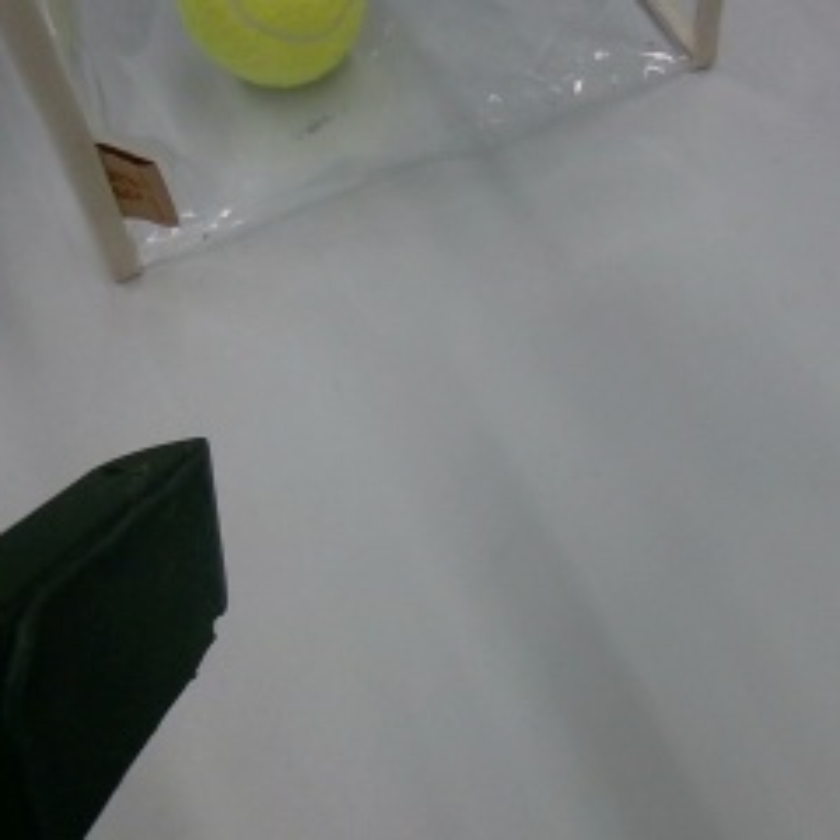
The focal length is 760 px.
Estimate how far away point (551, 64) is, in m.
0.313
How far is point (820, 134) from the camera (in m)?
0.302
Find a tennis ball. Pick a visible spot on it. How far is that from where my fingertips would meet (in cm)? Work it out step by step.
Where the fingertips would meet: at (584, 463), depth ~ 11.2 cm
Tennis ball: at (281, 43), depth ~ 26.4 cm
Ahead = object depth - fingertip depth = 26.4 - 11.2 = 15.2 cm
Right of the fingertips ~ -9.3 cm
Down from the fingertips ~ -13.8 cm
Distance = sqrt(ahead**2 + right**2 + down**2) = sqrt(15.2**2 + (-9.3)**2 + (-13.8)**2) = 22.5 cm
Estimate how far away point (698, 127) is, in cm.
30.2
